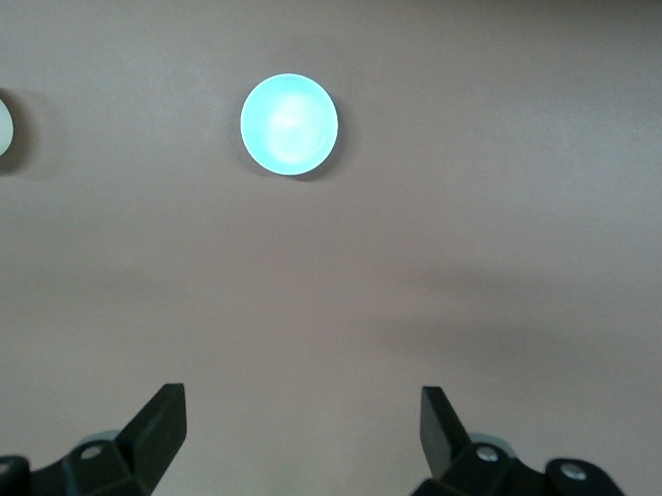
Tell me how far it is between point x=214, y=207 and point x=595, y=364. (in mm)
about 601 millimeters

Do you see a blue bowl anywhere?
yes

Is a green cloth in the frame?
no

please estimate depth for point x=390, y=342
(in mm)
about 588 millimeters

